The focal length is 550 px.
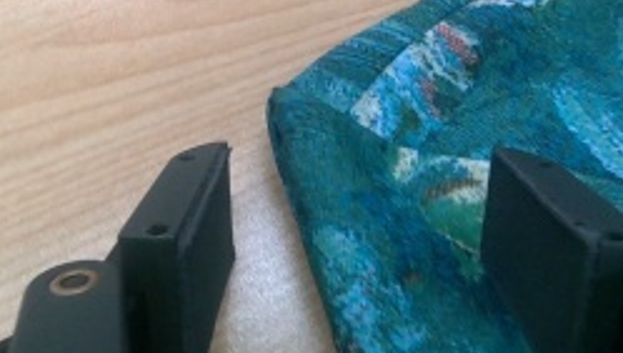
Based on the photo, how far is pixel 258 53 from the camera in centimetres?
13.2

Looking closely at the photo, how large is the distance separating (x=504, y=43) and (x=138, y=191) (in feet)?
0.284

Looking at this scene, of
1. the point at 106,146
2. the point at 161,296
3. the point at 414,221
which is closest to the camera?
the point at 161,296

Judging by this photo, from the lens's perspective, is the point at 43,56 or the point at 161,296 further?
the point at 43,56

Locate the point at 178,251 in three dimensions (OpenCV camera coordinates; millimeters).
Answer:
(-17, 9, 68)

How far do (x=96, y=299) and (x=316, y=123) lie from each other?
45 millimetres

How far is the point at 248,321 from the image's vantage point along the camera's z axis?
104 mm

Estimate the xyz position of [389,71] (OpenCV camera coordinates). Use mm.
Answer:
(16, -22, 112)

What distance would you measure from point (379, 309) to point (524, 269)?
0.90 inches

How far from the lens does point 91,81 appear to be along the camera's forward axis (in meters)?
0.124

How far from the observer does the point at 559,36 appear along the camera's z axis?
125 mm

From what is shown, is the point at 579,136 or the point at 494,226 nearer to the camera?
the point at 494,226

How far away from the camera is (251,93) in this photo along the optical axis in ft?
0.415

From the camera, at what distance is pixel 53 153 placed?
4.55 inches

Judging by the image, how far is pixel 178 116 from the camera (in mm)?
122

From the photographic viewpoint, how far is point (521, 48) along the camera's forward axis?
0.123 metres

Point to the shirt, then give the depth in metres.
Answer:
(581,128), 0.116 metres

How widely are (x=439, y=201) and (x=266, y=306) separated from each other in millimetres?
39
